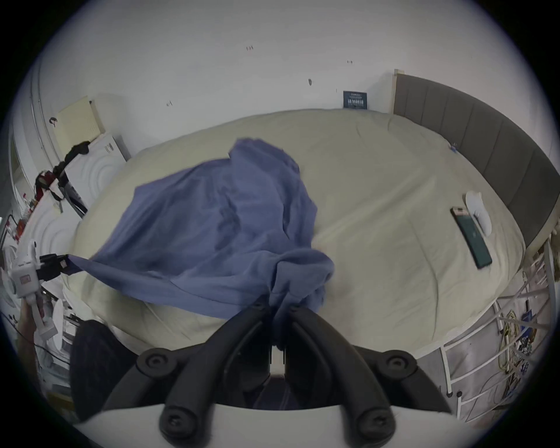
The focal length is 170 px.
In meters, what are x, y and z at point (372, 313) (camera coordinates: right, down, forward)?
(0.126, 0.121, 0.181)

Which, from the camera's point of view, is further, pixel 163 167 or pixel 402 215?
pixel 163 167

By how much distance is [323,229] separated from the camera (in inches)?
10.88

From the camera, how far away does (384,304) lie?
0.18 meters

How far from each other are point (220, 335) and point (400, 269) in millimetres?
264

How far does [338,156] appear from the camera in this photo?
16.49 inches

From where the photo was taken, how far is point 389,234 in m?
0.25

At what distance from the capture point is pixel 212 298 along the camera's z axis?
6.85 inches

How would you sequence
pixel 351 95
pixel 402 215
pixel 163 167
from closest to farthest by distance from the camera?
pixel 402 215 → pixel 163 167 → pixel 351 95

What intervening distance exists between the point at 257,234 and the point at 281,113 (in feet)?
2.88

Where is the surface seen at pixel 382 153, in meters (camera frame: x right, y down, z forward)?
(0.314, -0.216, 0.414)

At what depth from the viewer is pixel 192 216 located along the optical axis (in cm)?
31.7

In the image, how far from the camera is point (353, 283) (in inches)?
8.41

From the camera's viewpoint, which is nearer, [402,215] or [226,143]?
[402,215]

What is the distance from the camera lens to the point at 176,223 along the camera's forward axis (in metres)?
0.31

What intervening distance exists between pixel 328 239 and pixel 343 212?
0.219 ft

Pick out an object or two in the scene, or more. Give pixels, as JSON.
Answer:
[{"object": "dark phone", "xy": [472, 236]}, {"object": "grey padded headboard", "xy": [472, 126]}]

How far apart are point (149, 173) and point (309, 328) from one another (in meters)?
0.82
